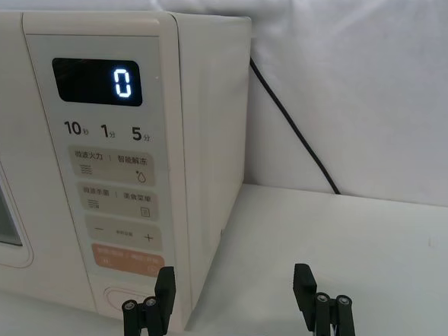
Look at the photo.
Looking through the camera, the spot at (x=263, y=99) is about 44.8 cm away.
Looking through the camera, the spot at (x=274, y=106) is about 44.9 cm away.
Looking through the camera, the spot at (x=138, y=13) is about 15.0 cm away.
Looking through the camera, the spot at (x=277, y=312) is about 28.6 cm away.
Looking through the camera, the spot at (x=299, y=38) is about 39.6 cm away.
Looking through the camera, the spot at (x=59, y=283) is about 25.6 cm away.
